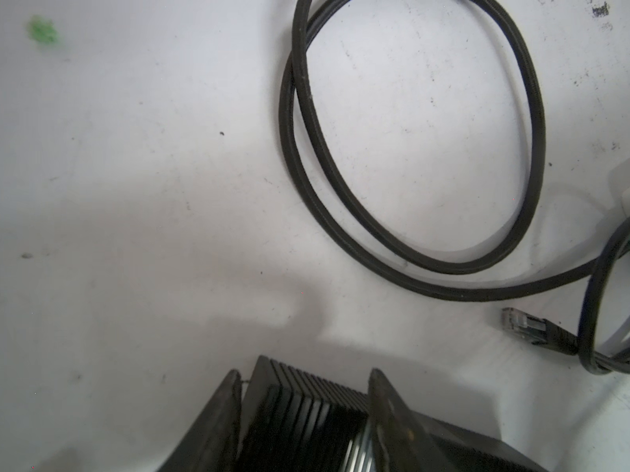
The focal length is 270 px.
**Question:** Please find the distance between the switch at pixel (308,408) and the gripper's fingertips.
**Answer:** About 0.8 centimetres.

